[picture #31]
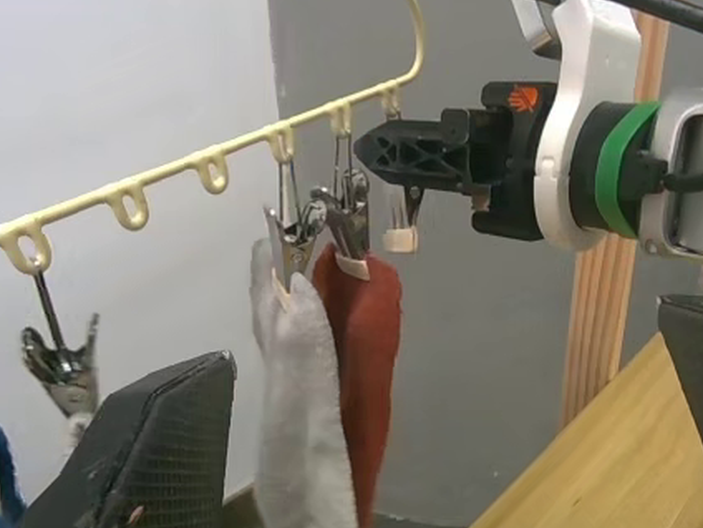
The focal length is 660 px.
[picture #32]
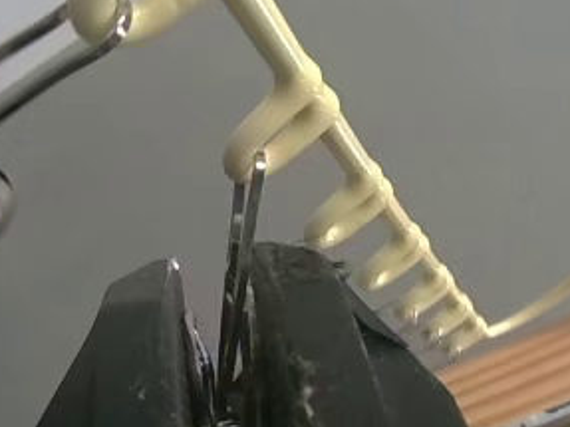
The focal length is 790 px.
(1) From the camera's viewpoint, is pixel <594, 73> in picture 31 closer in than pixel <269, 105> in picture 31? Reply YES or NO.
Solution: YES
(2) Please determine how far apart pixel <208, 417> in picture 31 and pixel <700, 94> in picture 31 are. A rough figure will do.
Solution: I'd say 176 mm.
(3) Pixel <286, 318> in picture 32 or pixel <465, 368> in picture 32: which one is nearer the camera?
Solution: Pixel <286, 318> in picture 32, it seems.
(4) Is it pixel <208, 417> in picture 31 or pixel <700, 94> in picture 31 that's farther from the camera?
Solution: Pixel <700, 94> in picture 31, I'd say.
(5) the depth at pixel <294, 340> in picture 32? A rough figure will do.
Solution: Pixel <294, 340> in picture 32 sits about 74 mm away.
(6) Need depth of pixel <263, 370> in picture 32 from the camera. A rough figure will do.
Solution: Somewhere near 77 mm.
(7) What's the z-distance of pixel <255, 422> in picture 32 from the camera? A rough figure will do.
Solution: 84 mm, roughly.
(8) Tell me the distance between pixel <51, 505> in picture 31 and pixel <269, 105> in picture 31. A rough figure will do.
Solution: approx 1100 mm
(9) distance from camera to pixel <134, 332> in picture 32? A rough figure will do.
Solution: Roughly 79 mm.
